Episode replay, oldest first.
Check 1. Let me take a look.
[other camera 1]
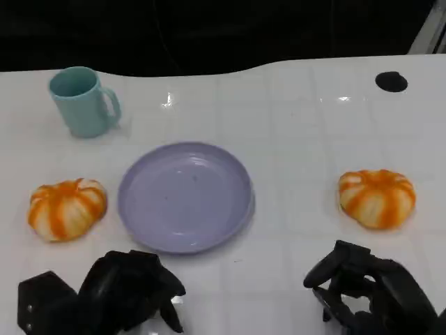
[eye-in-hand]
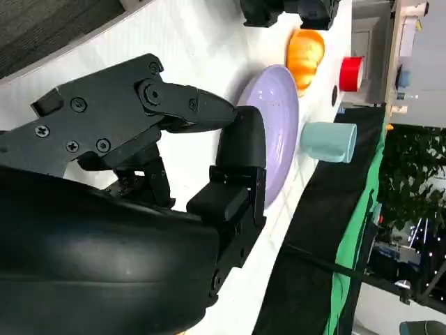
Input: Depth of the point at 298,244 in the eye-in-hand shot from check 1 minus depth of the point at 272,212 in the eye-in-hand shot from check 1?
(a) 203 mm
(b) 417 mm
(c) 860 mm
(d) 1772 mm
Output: (b)
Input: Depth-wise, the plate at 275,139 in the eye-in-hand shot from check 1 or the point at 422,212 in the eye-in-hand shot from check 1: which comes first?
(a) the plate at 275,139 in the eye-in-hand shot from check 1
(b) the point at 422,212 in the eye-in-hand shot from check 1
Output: (a)
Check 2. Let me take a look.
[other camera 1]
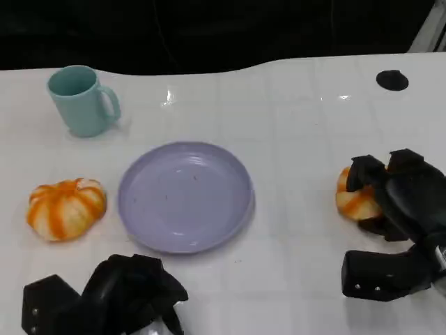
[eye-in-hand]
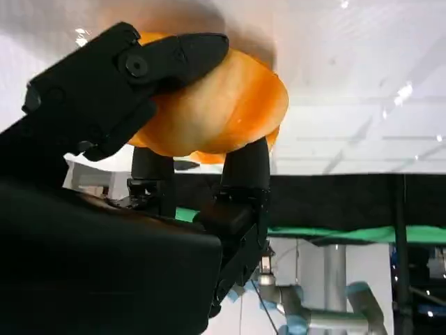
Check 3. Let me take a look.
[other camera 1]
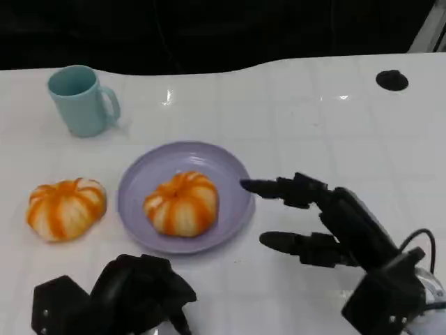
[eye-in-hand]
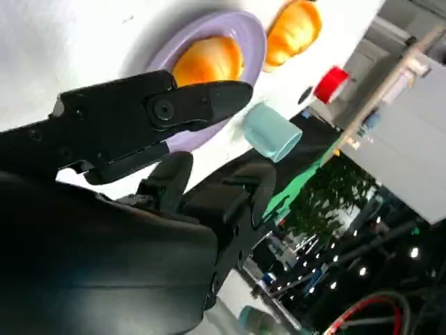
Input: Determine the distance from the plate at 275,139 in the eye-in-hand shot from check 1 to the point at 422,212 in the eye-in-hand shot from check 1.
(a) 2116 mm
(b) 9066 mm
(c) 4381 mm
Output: (c)
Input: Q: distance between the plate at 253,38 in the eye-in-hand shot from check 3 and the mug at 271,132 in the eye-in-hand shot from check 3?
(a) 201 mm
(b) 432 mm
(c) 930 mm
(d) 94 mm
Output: (a)
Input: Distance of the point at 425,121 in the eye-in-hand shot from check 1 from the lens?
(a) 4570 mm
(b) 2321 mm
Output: (b)
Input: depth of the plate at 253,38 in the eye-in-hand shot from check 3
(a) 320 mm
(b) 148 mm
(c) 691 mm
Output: (a)
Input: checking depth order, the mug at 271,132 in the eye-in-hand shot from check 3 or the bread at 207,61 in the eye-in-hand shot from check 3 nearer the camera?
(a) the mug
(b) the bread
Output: (b)
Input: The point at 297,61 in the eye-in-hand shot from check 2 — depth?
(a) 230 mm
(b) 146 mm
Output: (b)
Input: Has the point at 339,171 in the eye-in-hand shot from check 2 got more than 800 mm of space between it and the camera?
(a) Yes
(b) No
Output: (b)
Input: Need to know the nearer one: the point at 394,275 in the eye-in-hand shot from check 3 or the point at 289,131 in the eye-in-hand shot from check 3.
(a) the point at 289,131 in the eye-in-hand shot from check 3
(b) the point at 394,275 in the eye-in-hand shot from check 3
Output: (a)
